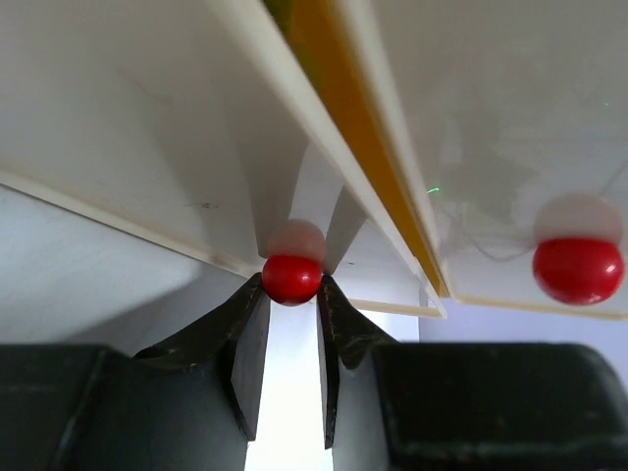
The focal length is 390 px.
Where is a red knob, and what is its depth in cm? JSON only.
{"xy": [579, 272], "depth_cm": 9.0}
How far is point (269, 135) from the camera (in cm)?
6.1
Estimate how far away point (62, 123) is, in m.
0.064
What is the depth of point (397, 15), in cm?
4.4
